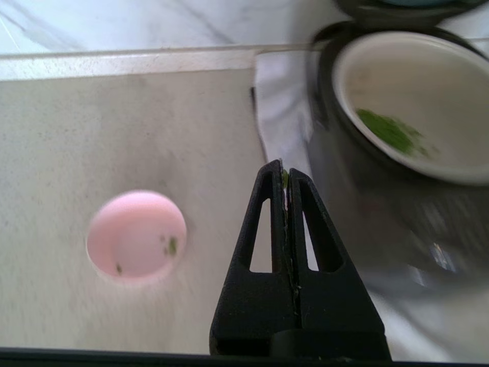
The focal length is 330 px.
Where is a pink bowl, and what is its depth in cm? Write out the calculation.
Location: (136, 232)
Edges: (87, 236), (186, 236)
Span in pixels = 186 - 87 = 99 px
True span ~ 12.4 cm
Depth = focal length * true span / span in pixels = 330 * 12.4 / 99 = 41.3 cm
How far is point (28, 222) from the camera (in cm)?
44.4
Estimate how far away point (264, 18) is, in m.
0.548
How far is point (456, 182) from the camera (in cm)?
32.5
